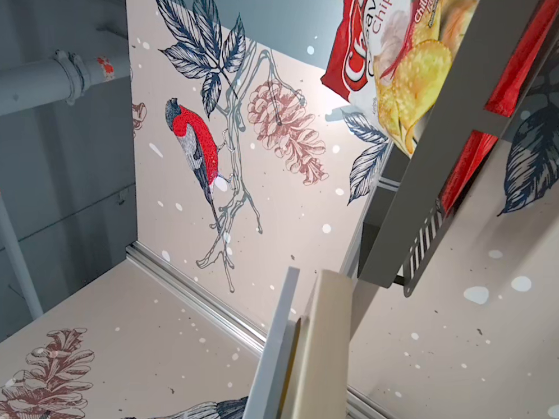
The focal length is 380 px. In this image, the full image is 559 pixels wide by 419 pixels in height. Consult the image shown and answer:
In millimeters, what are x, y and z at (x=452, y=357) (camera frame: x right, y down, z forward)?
(287, 228, 592)

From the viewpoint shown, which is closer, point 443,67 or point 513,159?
point 443,67

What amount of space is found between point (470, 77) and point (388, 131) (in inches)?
4.68

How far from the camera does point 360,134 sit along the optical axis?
54.8 centimetres

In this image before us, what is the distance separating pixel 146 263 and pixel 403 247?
0.690 m

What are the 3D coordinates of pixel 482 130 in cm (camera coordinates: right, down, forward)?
(16.2, -5.7, 30.1)

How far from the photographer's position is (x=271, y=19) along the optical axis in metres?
0.558

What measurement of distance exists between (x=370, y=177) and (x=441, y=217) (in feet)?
0.731

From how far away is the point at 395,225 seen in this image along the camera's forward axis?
1.186 ft

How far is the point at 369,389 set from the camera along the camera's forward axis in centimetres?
72.0

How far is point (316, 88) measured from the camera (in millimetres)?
559

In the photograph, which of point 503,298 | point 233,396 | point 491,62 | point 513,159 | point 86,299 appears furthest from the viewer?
point 86,299

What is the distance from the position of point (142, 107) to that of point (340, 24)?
0.432m

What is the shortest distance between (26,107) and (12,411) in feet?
4.824

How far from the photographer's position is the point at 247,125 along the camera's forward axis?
0.645 m

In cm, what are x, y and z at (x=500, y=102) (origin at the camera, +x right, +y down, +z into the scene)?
(17.2, -7.6, 29.6)

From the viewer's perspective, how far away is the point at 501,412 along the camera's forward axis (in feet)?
1.879

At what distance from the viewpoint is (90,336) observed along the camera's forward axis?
764 mm

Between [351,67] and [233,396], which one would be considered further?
[233,396]

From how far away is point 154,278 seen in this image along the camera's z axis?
2.944 feet

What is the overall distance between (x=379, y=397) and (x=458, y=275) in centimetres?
32.0

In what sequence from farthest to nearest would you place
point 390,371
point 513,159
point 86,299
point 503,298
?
point 86,299, point 390,371, point 503,298, point 513,159

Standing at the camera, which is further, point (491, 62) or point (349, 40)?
point (349, 40)
